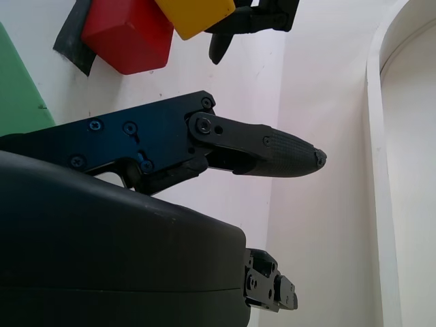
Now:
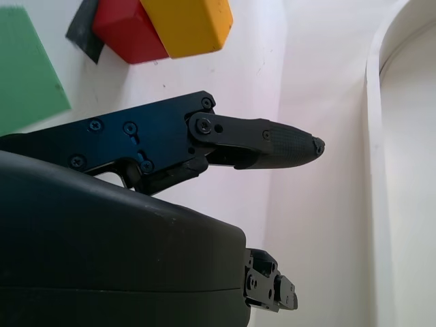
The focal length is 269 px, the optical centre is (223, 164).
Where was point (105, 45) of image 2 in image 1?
[97, 56]
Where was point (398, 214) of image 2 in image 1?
[402, 218]
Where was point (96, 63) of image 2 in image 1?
[87, 74]
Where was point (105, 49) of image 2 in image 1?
[96, 60]
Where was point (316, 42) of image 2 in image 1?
[314, 43]
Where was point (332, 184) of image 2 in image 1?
[334, 187]
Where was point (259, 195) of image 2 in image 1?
[260, 201]
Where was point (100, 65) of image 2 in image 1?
[92, 76]
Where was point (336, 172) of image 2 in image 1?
[338, 175]
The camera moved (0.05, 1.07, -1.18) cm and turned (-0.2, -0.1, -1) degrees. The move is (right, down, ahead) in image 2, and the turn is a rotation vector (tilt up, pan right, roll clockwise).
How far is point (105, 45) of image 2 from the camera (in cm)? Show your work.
Same point in image 1: (97, 56)
Lens distortion: small
Without the rotation = (97, 56) rotated by (0.2, 0.1, 1) degrees = (99, 53)
Disparity in y = 53 - 45 = 8 px, too small to triangulate
Depth by eye: about 22.0 cm
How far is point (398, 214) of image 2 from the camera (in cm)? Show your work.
Same point in image 1: (402, 218)
Lens distortion: small
Without the rotation = (402, 218) rotated by (0.2, 0.1, 1) degrees = (402, 220)
Disparity in y = 220 - 214 = 6 px, too small to triangulate
Depth by eye: about 58.4 cm
